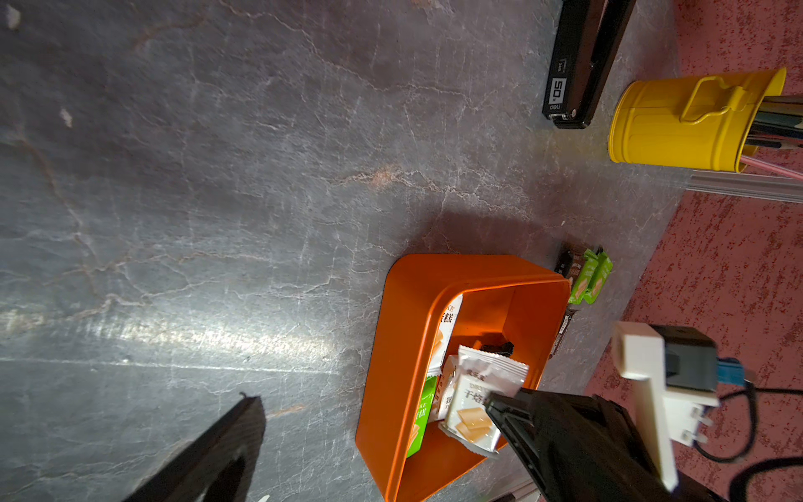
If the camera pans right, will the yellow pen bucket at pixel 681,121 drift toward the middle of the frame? yes
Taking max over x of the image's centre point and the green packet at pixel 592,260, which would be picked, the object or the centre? the object
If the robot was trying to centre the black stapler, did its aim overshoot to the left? yes
